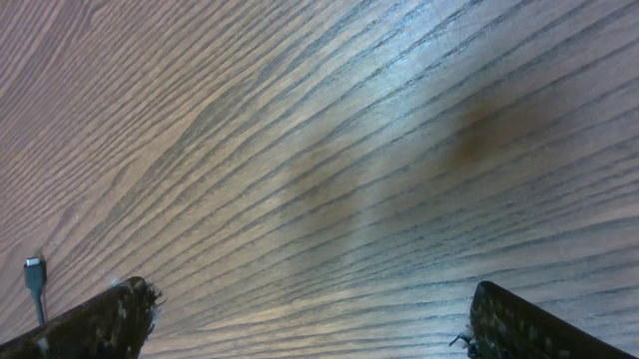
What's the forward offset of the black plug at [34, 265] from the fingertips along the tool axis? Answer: About 14.5 centimetres
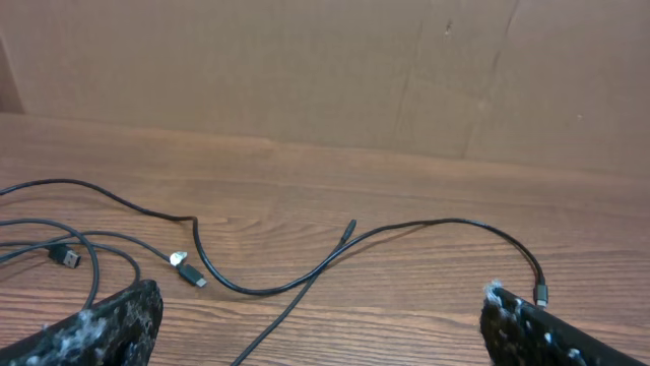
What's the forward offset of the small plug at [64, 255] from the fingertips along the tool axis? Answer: About 17.0 centimetres
